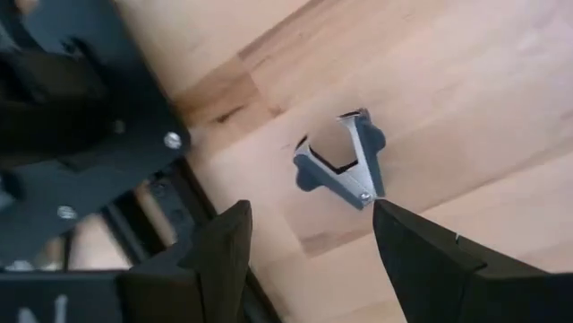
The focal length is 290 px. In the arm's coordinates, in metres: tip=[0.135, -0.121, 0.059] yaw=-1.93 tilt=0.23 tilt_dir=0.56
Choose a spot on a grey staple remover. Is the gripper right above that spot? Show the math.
Grey staple remover: pixel (364, 166)
Where the gripper would land: (325, 179)
Error right in the picture: about 0.021 m
Error up in the picture: about 0.007 m
Picture right, in the arm's axes = (cos(yaw), sin(yaw)) = (cos(-1.93), sin(-1.93)) = (-0.352, -0.936)
Picture up, in the arm's axes = (-sin(yaw), cos(yaw)) = (0.936, -0.352)
Move = error right * picture right + error up * picture up = 0.021 * (-0.352, -0.936) + 0.007 * (0.936, -0.352) = (-0.001, -0.022) m
Target = tip + move = (0.135, -0.121) + (-0.001, -0.022) = (0.134, -0.143) m
Distance to move = sqrt((-0.001)^2 + (-0.022)^2) = 0.022 m
Lined up (within 0.02 m)? 0.022 >= 0.02, so no
